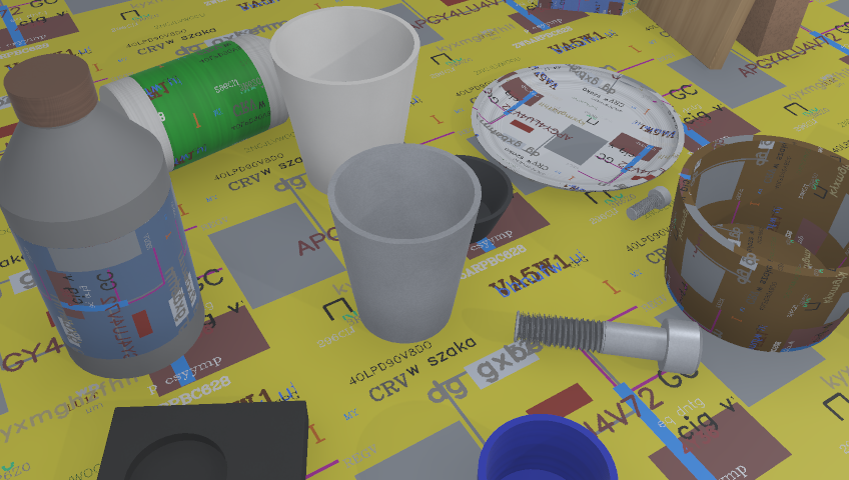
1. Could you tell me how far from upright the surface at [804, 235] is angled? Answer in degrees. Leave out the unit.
7
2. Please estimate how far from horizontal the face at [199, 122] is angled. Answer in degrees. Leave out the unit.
72
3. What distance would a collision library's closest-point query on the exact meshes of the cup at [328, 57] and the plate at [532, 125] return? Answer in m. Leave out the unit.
0.048
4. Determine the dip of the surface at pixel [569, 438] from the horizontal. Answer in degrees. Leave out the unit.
88
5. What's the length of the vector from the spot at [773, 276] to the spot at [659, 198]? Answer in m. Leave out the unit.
0.115
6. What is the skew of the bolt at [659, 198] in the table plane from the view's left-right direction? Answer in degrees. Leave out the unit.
38
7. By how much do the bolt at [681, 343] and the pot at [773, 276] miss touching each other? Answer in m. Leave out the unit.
0.013
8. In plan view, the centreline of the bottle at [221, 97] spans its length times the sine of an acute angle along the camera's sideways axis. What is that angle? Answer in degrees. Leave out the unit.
50
